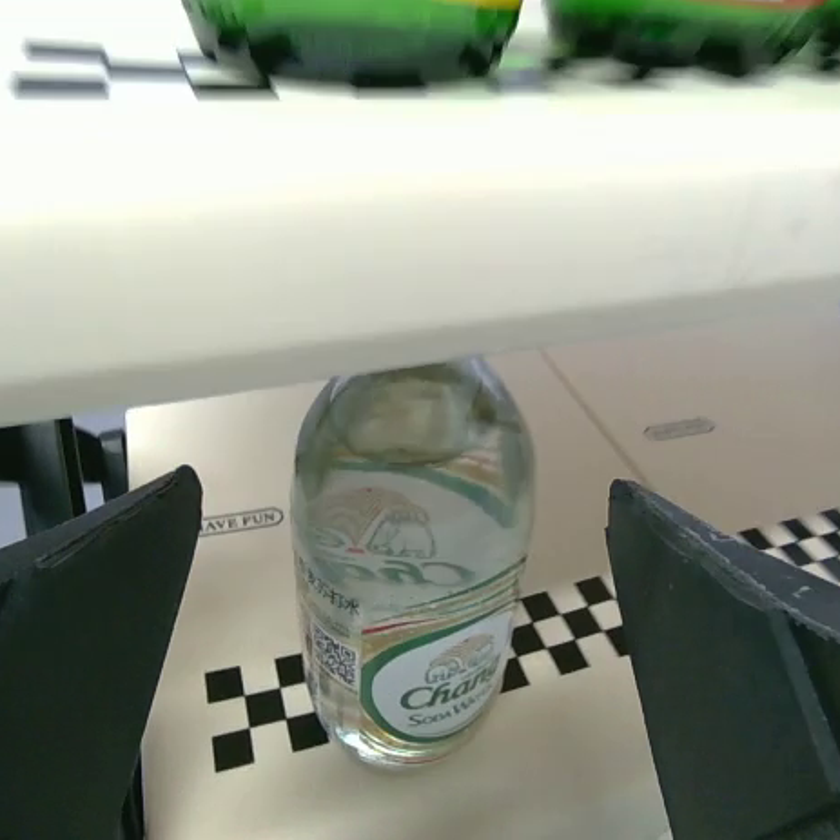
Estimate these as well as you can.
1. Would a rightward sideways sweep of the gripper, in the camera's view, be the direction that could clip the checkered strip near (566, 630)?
yes
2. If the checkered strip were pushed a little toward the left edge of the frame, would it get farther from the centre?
no
